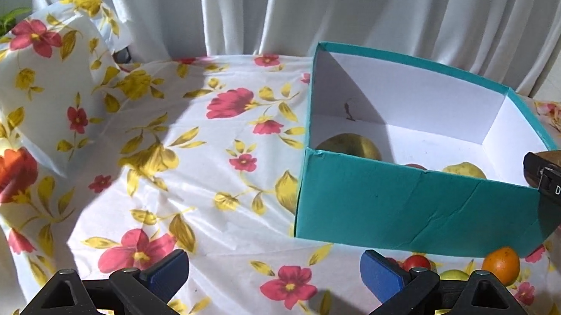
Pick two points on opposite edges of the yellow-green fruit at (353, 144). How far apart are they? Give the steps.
Real span: about 5.1 cm
Endpoints: (326, 139), (378, 149)
Span in pixels = sqrt((378 - 326)^2 + (149 - 139)^2) = 53 px
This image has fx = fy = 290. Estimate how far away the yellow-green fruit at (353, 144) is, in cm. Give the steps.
Distance from the camera = focal length * real span / span in pixels = 290 * 5.1 / 53 = 27.9 cm
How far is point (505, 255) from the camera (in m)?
0.196
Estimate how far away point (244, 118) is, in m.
0.379
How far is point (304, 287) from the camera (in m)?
0.226
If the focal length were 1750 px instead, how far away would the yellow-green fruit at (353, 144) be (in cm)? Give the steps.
Distance from the camera = focal length * real span / span in pixels = 1750 * 5.1 / 53 = 168.4 cm
